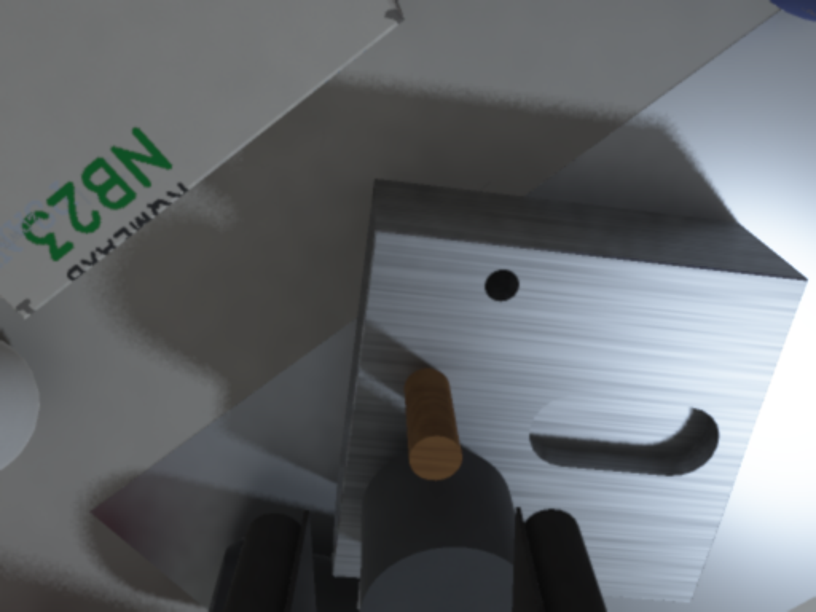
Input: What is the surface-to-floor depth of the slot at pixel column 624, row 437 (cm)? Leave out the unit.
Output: 0.9
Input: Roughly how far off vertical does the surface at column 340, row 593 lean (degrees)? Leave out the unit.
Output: 12
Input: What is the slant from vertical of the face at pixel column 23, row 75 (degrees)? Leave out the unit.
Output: 90
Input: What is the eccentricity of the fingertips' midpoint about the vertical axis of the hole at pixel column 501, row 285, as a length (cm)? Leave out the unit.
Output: 2.9
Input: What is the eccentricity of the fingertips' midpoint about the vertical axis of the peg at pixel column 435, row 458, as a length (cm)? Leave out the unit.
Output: 3.9
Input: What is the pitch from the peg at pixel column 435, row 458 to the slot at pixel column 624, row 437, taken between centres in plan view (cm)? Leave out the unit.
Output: 5.9
